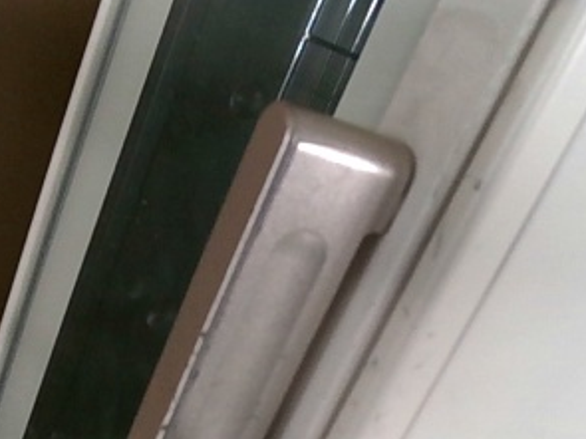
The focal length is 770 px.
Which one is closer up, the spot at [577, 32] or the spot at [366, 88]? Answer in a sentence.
The spot at [577, 32] is in front.
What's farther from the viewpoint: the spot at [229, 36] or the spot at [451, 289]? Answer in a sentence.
It's the spot at [229, 36].
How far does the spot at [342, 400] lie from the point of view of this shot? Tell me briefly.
Depth: 14.1 cm.
